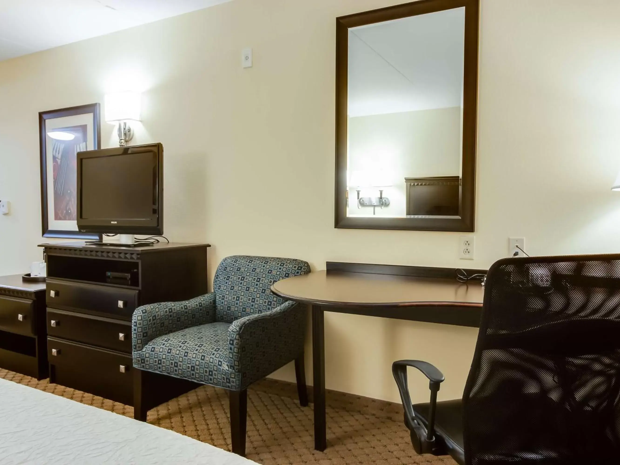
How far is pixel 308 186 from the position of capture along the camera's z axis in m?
2.33

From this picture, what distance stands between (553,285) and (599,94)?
1272 millimetres

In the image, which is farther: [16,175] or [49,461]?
[16,175]

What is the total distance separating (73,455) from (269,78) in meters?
2.16

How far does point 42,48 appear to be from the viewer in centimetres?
332

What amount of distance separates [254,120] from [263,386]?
1616 mm

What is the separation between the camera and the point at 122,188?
98.6 inches

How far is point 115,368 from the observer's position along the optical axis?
2.26 metres

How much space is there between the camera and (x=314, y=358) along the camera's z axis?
6.09ft

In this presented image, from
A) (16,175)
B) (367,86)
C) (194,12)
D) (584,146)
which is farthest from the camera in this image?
(16,175)

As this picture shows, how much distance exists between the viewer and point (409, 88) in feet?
6.91

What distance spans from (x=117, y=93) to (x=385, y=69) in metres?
1.85

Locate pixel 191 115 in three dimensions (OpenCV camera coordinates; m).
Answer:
(-0.77, -0.77, 2.69)

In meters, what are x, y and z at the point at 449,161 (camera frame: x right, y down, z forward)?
(0.69, -0.35, 2.01)

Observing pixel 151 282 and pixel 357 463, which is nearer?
pixel 357 463

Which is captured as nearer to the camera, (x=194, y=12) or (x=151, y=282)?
(x=151, y=282)

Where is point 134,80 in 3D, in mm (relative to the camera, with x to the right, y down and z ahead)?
(-1241, -1074, 2912)

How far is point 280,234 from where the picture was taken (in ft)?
7.95

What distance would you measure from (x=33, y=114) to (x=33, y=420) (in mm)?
3408

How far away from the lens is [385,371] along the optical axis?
216 centimetres

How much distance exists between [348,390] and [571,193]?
149cm

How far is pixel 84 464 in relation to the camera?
679 mm

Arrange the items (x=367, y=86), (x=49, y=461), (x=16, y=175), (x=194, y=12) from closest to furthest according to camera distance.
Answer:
(x=49, y=461) < (x=367, y=86) < (x=194, y=12) < (x=16, y=175)
